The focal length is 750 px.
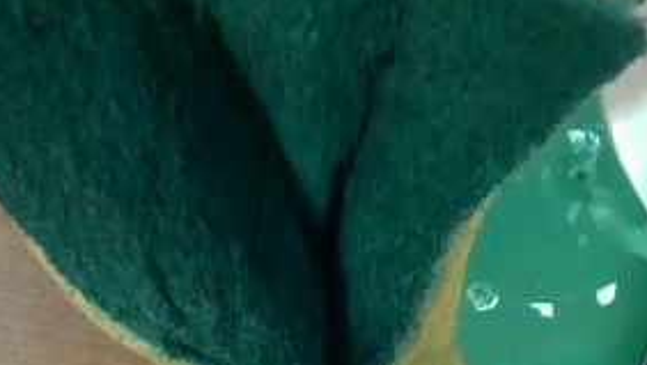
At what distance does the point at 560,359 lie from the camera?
33.2cm

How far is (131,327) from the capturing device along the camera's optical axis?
8.8 cm

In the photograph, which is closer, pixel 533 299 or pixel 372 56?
pixel 372 56

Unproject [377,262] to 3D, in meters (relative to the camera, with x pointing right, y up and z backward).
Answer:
(0.006, -0.009, -0.087)

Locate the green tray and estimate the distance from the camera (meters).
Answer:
[551, 285], 0.324 meters

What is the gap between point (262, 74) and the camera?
0.085 metres

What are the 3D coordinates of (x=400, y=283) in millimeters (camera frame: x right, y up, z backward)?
(9, -12, -86)

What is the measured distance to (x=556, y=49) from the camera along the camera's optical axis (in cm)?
8.0

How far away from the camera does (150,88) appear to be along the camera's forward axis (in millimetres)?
83

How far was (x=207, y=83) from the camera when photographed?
84 millimetres

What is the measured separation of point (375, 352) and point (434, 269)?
0.040 ft

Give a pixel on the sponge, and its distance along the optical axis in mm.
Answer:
[253,150], 86 mm

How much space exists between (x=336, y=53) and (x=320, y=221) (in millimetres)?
19

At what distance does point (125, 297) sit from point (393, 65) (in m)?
0.041

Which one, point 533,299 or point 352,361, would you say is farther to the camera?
point 533,299

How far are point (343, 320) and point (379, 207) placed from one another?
0.047 ft

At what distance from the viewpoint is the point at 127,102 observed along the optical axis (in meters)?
0.083

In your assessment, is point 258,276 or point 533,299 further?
point 533,299

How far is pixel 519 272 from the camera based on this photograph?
0.323m
